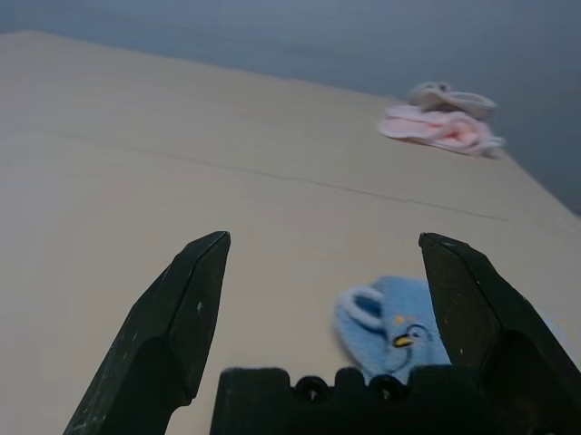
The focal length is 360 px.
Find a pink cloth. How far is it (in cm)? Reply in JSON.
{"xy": [455, 131], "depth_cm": 62.8}
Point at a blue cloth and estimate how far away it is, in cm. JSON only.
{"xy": [386, 321], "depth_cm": 20.9}
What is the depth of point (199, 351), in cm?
9.2
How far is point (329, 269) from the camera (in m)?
0.298
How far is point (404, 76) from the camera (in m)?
0.906
